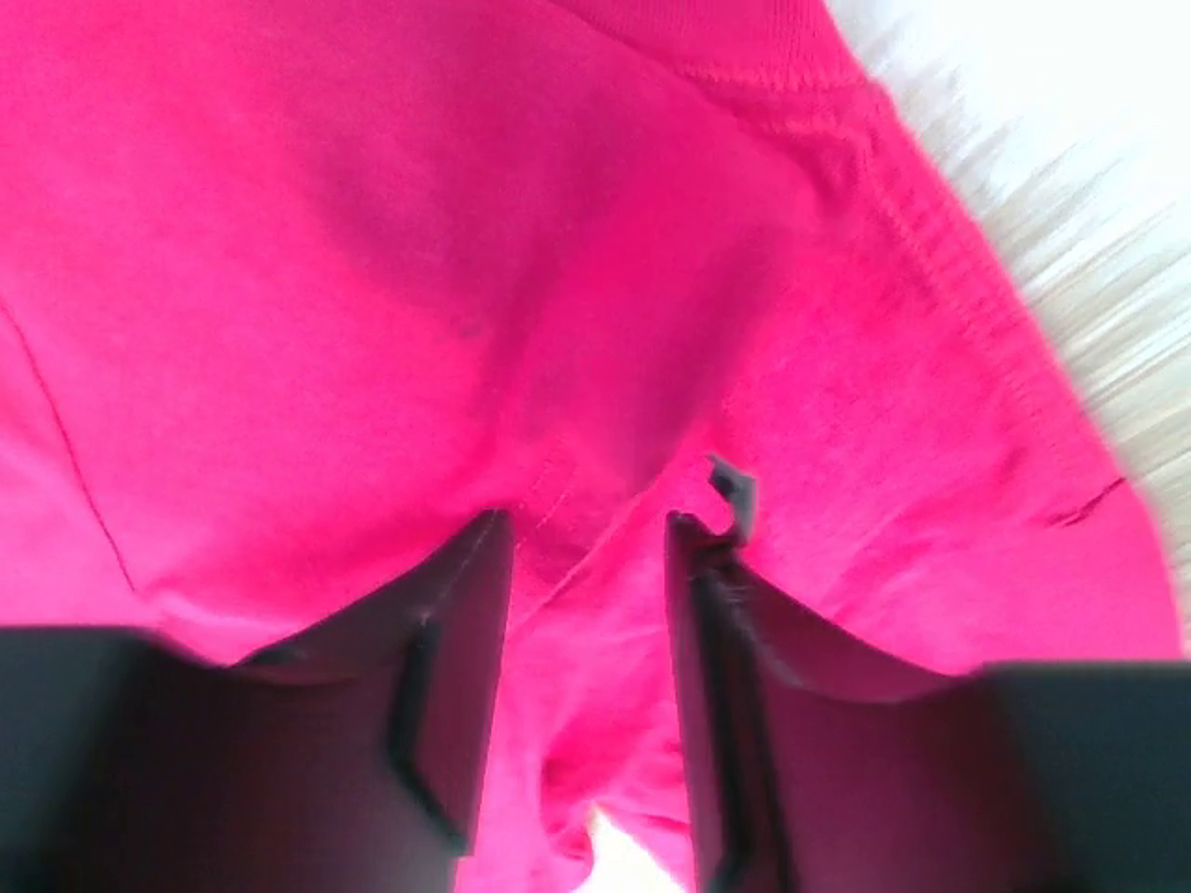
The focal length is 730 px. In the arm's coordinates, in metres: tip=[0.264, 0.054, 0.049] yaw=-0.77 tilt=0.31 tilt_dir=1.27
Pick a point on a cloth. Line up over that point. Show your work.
Cloth: at (365, 274)
Where the gripper would land: (606, 447)
Offset right in the picture ≈ -0.054 m
Offset up in the picture ≈ 0.040 m
Picture right, in the arm's axes = (cos(yaw), sin(yaw)) = (cos(-0.77), sin(-0.77)) = (0.718, -0.696)
Picture up, in the arm's axes = (-sin(yaw), cos(yaw)) = (0.696, 0.718)
Move = offset right · picture right + offset up · picture up = -0.054 · (0.718, -0.696) + 0.040 · (0.696, 0.718) = (-0.011, 0.066) m
New position = tip + move = (0.264, 0.054) + (-0.011, 0.066) = (0.253, 0.120) m
Distance to move = √((-0.011)² + 0.066²) = 0.067 m
Already lined up (within 0.02 m)? 0.067 ≥ 0.02, so no
